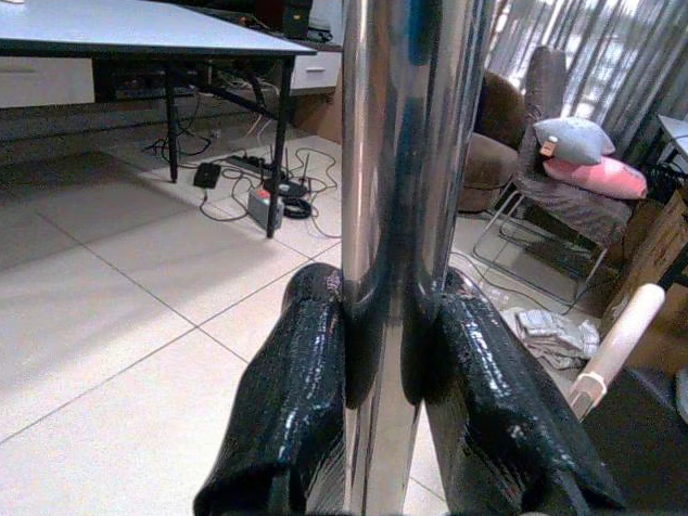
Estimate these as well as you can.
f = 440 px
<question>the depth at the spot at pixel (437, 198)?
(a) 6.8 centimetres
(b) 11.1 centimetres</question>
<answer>a</answer>
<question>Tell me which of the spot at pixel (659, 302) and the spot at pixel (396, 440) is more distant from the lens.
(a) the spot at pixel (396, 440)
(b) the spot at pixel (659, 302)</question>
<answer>b</answer>
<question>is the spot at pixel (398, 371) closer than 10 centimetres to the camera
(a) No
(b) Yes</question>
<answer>b</answer>
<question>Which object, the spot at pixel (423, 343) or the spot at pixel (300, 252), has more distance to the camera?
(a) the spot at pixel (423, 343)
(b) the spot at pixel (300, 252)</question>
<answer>b</answer>
